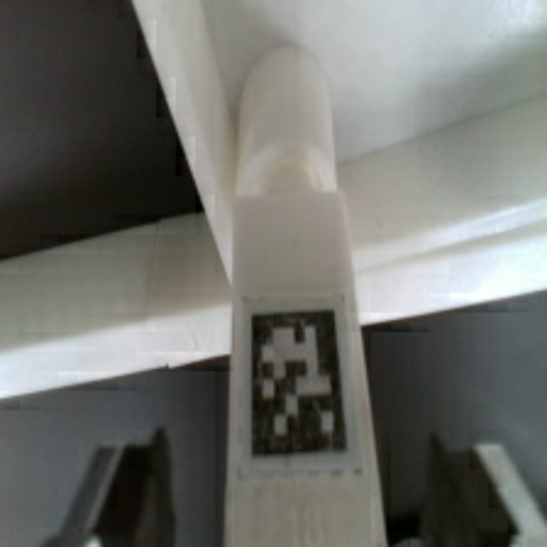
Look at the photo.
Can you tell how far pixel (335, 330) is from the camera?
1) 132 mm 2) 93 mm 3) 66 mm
2
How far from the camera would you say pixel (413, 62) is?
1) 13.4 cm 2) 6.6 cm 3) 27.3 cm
1
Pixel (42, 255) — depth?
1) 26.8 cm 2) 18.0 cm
2
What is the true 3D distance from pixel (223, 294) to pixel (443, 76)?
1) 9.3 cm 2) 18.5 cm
1
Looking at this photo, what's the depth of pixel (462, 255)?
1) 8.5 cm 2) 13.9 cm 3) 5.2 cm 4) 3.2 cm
2
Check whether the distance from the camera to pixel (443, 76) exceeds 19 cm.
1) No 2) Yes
1
